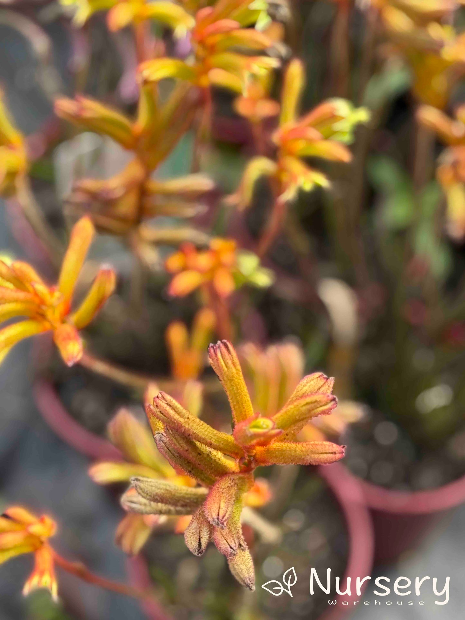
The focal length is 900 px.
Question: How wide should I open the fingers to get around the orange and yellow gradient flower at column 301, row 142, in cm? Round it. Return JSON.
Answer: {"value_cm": 5}

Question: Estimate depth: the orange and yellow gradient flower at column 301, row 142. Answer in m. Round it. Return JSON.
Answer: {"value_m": 0.33}

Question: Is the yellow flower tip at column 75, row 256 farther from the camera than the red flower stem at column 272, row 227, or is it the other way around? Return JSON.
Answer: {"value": "red flower stem"}

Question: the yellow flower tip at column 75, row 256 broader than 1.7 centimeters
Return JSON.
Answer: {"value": false}

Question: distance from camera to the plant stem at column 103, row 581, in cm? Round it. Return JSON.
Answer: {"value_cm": 33}

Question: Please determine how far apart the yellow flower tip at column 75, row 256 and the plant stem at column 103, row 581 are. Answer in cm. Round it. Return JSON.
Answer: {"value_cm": 12}

